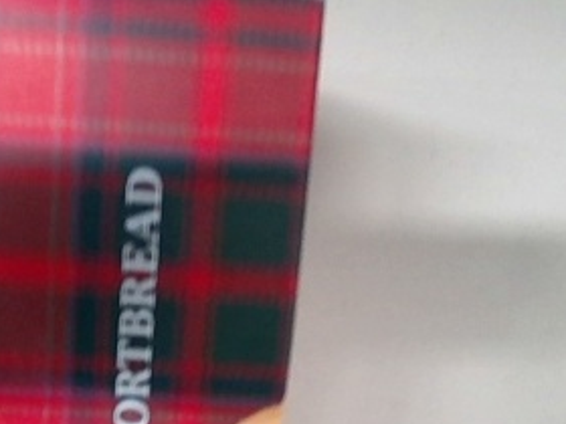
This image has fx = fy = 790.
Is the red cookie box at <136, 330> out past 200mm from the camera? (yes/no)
No
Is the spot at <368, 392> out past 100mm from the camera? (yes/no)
Yes
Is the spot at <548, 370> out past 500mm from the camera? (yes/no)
No
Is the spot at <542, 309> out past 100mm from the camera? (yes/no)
Yes
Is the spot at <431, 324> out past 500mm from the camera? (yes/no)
No
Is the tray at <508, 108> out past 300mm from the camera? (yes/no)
No
